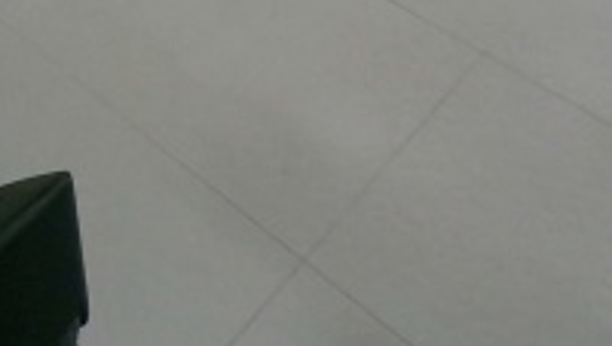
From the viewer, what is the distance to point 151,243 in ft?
0.686

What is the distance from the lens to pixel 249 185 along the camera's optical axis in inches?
8.38

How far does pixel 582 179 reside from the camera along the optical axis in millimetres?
197

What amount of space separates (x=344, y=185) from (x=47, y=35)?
0.129m

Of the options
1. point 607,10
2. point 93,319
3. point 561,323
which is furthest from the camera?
point 607,10

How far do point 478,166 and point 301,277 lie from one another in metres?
0.064

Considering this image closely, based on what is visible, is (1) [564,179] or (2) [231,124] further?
(2) [231,124]

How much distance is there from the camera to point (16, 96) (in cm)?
24.2

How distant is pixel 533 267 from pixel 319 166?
0.072 metres

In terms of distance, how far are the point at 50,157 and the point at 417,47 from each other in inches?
5.09

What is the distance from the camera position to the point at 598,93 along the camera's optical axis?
0.684ft

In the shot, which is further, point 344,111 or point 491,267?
point 344,111

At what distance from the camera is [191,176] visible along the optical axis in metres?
0.217

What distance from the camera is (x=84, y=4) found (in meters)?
0.256

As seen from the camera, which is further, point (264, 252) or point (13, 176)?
point (13, 176)

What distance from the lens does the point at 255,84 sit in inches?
9.03

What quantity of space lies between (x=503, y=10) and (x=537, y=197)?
71 mm

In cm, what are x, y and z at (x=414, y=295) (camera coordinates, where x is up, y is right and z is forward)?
(-3.5, 3.1, 19.0)

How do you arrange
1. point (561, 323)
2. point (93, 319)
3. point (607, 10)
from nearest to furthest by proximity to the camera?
point (561, 323), point (93, 319), point (607, 10)

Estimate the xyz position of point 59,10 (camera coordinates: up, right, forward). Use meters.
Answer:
(0.062, -0.093, 0.257)

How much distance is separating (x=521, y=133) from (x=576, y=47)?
38 mm

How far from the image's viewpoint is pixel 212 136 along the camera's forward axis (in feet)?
0.730

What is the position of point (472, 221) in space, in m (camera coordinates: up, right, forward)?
(-0.015, 0.050, 0.197)
